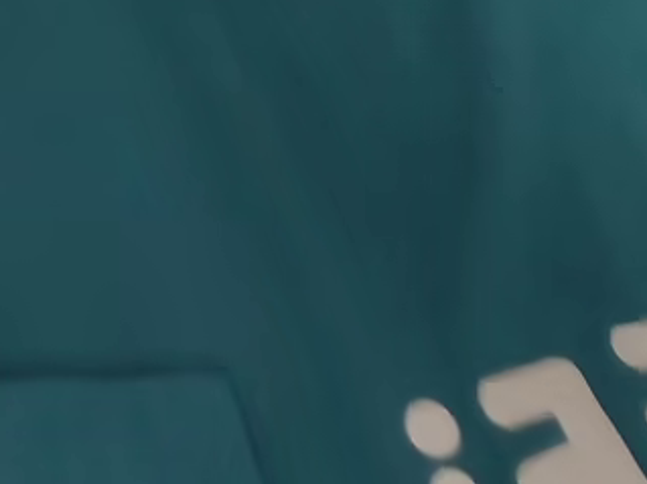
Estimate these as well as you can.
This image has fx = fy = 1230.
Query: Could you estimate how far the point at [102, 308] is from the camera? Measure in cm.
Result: About 27.5 cm.
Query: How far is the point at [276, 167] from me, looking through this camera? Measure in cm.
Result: About 31.0 cm.
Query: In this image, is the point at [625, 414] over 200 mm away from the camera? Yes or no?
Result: Yes.
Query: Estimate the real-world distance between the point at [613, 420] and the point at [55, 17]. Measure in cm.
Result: About 17.0 cm.
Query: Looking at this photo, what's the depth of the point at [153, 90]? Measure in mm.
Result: About 310 mm.
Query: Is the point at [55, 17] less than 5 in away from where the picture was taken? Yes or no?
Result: No.
